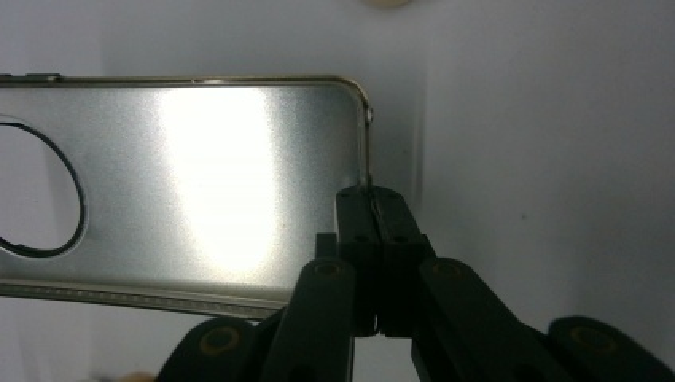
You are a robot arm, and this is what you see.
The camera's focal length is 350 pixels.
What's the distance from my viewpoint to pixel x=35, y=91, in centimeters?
11.3 cm, roughly.

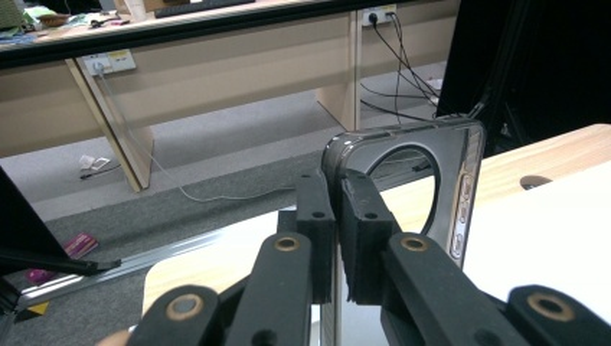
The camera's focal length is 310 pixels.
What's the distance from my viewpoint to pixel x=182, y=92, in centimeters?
142.7 cm, roughly.

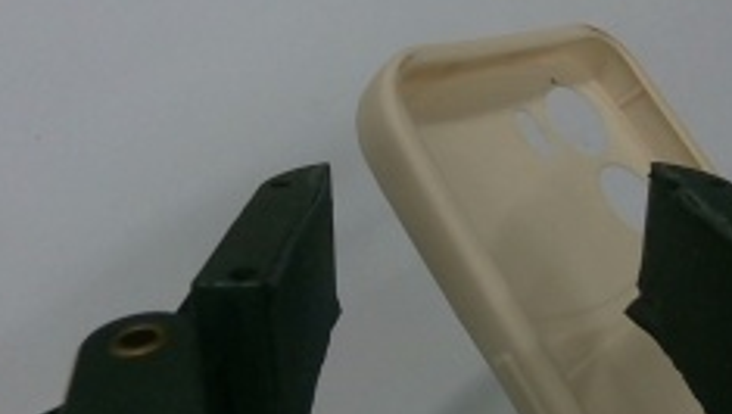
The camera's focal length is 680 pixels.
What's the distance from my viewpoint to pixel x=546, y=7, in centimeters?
31.3 cm, roughly.

